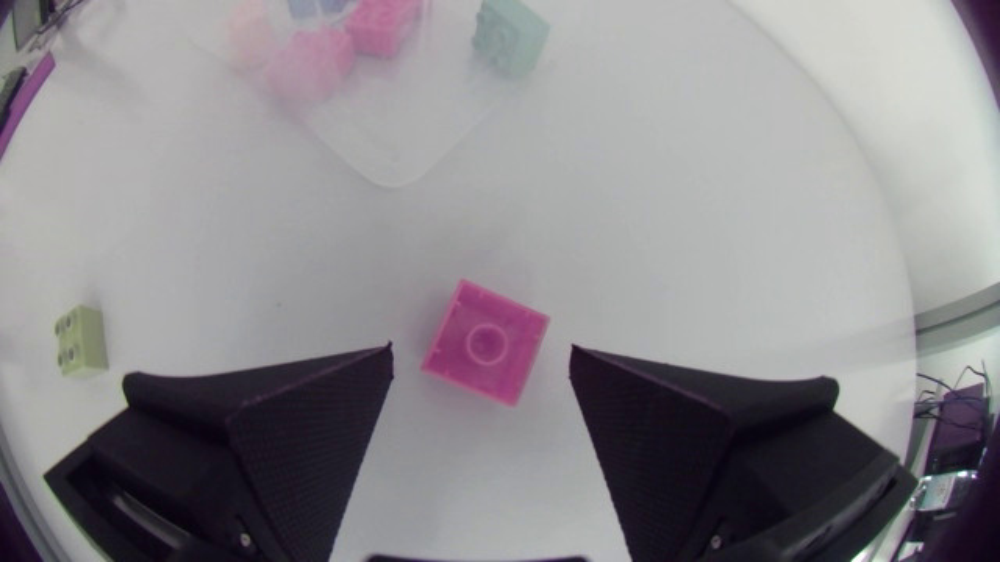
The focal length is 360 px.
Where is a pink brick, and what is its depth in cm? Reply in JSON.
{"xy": [310, 64], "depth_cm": 12.8}
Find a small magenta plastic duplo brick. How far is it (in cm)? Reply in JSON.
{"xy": [491, 333], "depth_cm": 10.8}
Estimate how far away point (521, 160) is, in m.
0.15
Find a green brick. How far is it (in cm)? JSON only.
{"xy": [511, 30], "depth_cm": 13.7}
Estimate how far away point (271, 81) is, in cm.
13.1
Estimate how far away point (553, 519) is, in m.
0.11
